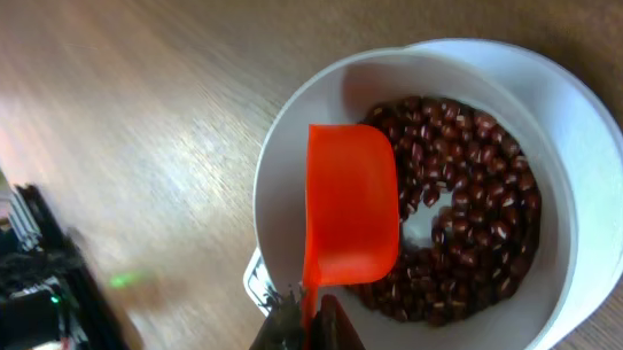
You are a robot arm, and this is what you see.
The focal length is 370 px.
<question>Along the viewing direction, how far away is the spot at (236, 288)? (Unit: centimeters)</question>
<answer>Around 30.5cm.</answer>
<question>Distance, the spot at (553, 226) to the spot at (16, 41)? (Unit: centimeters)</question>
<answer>approx 69.3cm</answer>
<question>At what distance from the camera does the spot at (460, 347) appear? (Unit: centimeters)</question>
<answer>About 13.4cm from the camera.</answer>
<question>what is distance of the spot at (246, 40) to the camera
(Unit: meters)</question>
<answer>It's 0.281m away.</answer>
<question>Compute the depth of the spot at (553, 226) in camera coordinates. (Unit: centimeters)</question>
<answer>Depth: 12.1cm.</answer>
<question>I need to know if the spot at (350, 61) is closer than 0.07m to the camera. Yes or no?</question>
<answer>No</answer>
